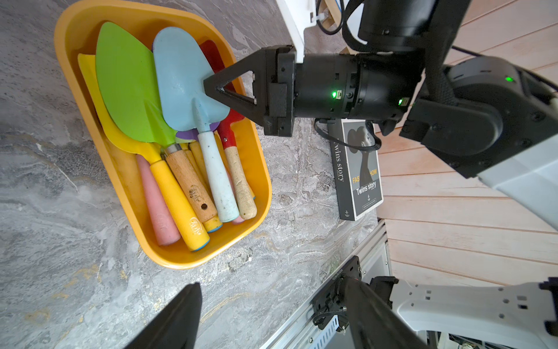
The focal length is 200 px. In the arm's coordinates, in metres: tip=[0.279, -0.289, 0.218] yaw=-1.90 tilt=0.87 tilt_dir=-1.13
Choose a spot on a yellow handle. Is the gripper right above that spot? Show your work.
Yellow handle: pixel (190, 227)
Spot straight below the gripper: (180, 239)
Offset right in the picture ≈ 0.007 m
Offset up in the picture ≈ 0.012 m
Picture right, in the arm's axes = (cos(yaw), sin(yaw)) = (cos(-1.90), sin(-1.90)) = (-0.323, -0.946)
Picture up, in the arm's axes = (-sin(yaw), cos(yaw)) = (0.946, -0.323)
Move = offset right × picture right + offset up × picture up = 0.007 × (-0.323, -0.946) + 0.012 × (0.946, -0.323) = (0.009, -0.010) m
Goal = tip + move = (0.279, -0.289) + (0.009, -0.010) = (0.288, -0.299) m
Length of the move = √(0.009² + (-0.010)²) = 0.013 m
Lined up (within 0.02 m)? 0.013 < 0.02, so yes
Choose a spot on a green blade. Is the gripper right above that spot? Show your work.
Green blade: pixel (126, 75)
Spot straight below the gripper: (180, 239)
Offset right in the picture ≈ -0.056 m
Offset up in the picture ≈ 0.147 m
Picture right, in the arm's axes = (cos(yaw), sin(yaw)) = (cos(-1.90), sin(-1.90)) = (-0.323, -0.946)
Picture up, in the arm's axes = (-sin(yaw), cos(yaw)) = (0.946, -0.323)
Move = offset right × picture right + offset up × picture up = -0.056 × (-0.323, -0.946) + 0.147 × (0.946, -0.323) = (0.157, 0.005) m
Goal = tip + move = (0.279, -0.289) + (0.157, 0.005) = (0.436, -0.284) m
Length of the move = √(0.157² + 0.005²) = 0.157 m
Lined up (within 0.02 m)? 0.157 ≥ 0.02, so no
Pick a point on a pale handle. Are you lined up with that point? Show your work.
Pale handle: pixel (223, 197)
Spot straight below the gripper: (180, 239)
Offset right in the picture ≈ 0.040 m
Offset up in the picture ≈ 0.042 m
Picture right, in the arm's axes = (cos(yaw), sin(yaw)) = (cos(-1.90), sin(-1.90)) = (-0.323, -0.946)
Picture up, in the arm's axes = (-sin(yaw), cos(yaw)) = (0.946, -0.323)
Move = offset right × picture right + offset up × picture up = 0.040 × (-0.323, -0.946) + 0.042 × (0.946, -0.323) = (0.027, -0.051) m
Goal = tip + move = (0.279, -0.289) + (0.027, -0.051) = (0.306, -0.340) m
Length of the move = √(0.027² + (-0.051)²) = 0.058 m
Lined up (within 0.02 m)? 0.058 ≥ 0.02, so no
